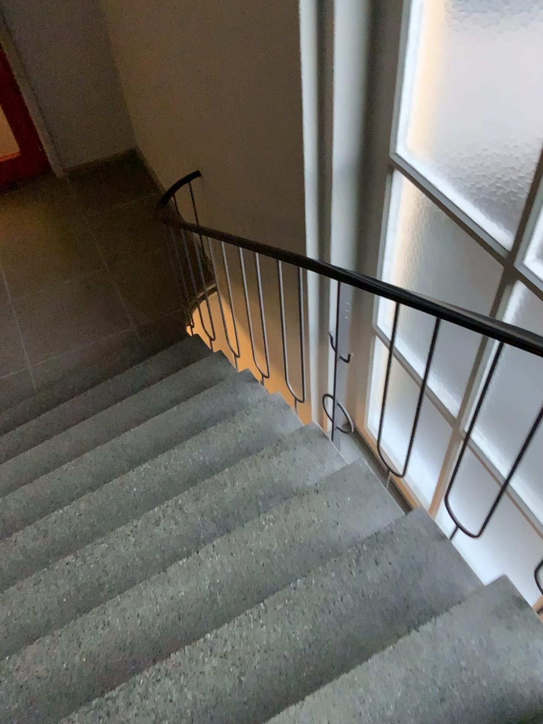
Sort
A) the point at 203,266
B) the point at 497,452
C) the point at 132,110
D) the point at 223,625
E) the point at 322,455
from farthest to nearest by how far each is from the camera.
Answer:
the point at 132,110 → the point at 203,266 → the point at 322,455 → the point at 497,452 → the point at 223,625

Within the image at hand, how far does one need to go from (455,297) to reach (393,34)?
2.89ft

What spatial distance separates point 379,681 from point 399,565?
15.8 inches

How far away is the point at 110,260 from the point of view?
15.3ft

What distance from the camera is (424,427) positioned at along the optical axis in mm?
2533

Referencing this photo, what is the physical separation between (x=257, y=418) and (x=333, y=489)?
733 mm

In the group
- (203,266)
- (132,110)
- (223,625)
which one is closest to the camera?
(223,625)

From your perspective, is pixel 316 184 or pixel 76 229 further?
pixel 76 229

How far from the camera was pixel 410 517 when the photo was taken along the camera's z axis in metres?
1.96

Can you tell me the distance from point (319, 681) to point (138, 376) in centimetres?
232

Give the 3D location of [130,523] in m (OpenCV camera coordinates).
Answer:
(-0.55, 0.66, 2.38)

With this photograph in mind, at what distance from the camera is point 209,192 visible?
3633mm

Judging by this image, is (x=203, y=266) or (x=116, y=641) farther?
(x=203, y=266)

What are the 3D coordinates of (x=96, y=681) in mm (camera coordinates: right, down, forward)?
(-521, 980, 1814)

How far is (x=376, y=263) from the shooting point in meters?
2.47

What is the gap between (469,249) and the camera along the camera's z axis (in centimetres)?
199

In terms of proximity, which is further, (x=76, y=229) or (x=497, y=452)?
(x=76, y=229)

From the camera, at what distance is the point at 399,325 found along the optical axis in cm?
253

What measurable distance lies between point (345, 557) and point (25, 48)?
4704 mm

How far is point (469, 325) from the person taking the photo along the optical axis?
132 cm

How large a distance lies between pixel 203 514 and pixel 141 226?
3.15 meters

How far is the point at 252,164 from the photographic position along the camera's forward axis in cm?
271

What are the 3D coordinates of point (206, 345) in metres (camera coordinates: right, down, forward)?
(-0.40, -0.06, 3.80)
